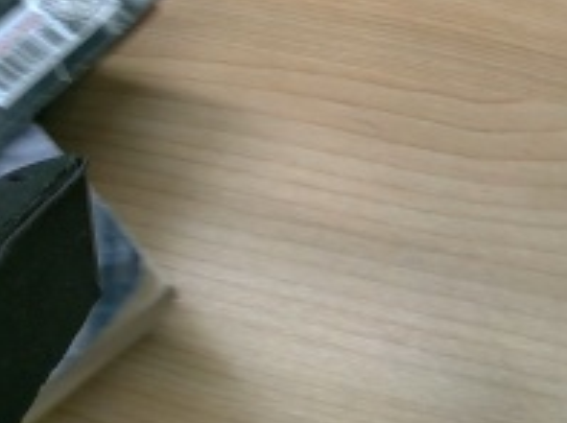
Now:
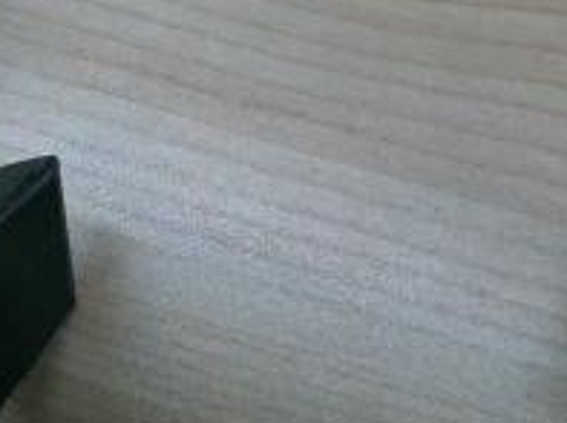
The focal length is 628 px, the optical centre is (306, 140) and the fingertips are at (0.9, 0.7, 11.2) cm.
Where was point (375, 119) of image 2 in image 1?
[489, 248]
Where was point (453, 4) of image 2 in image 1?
[530, 160]
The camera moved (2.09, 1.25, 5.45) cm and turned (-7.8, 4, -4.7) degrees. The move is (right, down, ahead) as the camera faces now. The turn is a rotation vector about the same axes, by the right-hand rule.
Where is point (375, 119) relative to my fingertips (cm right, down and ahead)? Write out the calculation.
Match in image 1: (489, 248)
Lens distortion: small
With the camera's turn undone = (489, 248) rotated by (7.8, -4, 4.7) degrees = (434, 173)
Disparity in x = 434 - 375 = 59 px
Pixels from centre = 434 - 306 = 128 px
Depth = (focal length * move right - pixels from centre * move ahead) / disparity = (628 * 2.09 - 128 * 5.45) / 59 = (1312.52 - 697.6) / 59 = 614.92 / 59 = 10.4 cm
Right of the camera = (x - centre x) * depth / focal length = (375 - 306) * 10.4 / 628 = 1.1 cm
Down from the camera = (y - centre y) * depth / focal length = (119 - 140) * 10.4 / 628 = -0.3 cm
From the fingertips = (right, down, depth) - fingertips = (1.1, -0.3, 10.4) - (0.9, 0.7, 11.2) = (0.2, -1.0, -0.8) cm
Would the fingertips close on that exact spot? maybe
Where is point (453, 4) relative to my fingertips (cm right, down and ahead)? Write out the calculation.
Match in image 1: (530, 160)
Lens distortion: small
With the camera's turn undone = (530, 160) rotated by (7.8, -4, 4.7) degrees = (483, 91)
Disparity in y = 91 - 4 = 87 px
Pixels from centre = 91 - 140 = -49 px
Depth = (focal length * move down - pixels from centre * move ahead) / disparity = (628 * 1.25 - (-49) * 5.45) / 87 = (785 - (-267.05)) / 87 = 1052.05 / 87 = 12.1 cm
Right of the camera = (x - centre x) * depth / focal length = (453 - 306) * 12.1 / 628 = 2.8 cm
Down from the camera = (y - centre y) * depth / focal length = (4 - 140) * 12.1 / 628 = -2.6 cm
From the fingertips = (right, down, depth) - fingertips = (2.8, -2.6, 12.1) - (0.9, 0.7, 11.2) = (1.9, -3.3, 0.9) cm
Would the fingertips close on that exact spot? no
